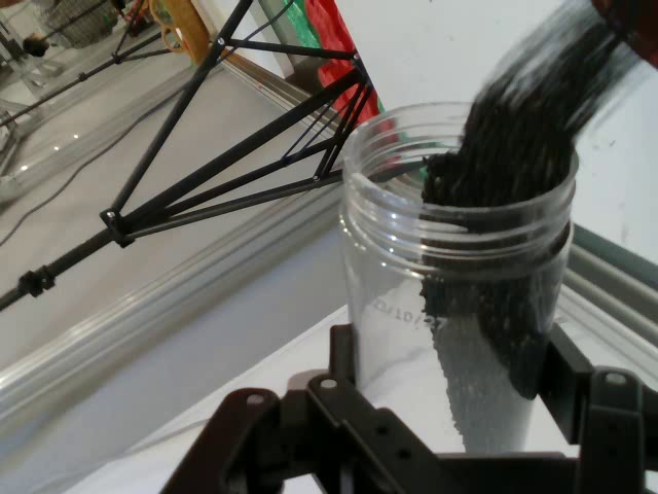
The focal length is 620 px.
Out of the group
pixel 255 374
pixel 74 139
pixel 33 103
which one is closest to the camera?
pixel 255 374

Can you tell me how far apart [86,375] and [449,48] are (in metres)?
0.841

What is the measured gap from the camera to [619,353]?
637mm

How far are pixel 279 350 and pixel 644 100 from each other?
26.46 inches

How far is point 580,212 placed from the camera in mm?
512

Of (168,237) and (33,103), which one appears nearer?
(168,237)

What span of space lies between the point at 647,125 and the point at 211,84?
2373 mm

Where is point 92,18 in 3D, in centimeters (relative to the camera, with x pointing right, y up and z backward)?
(-132.2, 128.6, -351.4)

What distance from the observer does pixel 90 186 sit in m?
2.077

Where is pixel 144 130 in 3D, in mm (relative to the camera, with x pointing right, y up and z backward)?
(-693, 442, -2354)

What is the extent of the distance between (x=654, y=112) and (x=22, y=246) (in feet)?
6.194

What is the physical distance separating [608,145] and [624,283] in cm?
21.5

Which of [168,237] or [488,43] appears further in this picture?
[168,237]

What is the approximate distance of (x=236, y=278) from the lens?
3.719ft

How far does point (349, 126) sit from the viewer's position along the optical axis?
913 millimetres

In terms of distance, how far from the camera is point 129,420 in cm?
96.7

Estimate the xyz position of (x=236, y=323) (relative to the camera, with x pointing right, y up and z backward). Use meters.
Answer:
(-0.154, -0.128, -1.045)

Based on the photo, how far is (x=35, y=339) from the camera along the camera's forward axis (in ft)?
4.231

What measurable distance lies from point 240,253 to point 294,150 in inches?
17.76

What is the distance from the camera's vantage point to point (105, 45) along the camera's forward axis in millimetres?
3627

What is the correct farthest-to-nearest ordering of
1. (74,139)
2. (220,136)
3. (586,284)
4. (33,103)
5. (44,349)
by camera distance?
(33,103) → (74,139) → (220,136) → (44,349) → (586,284)

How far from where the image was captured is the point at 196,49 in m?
1.928

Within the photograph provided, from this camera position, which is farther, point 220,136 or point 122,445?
point 220,136
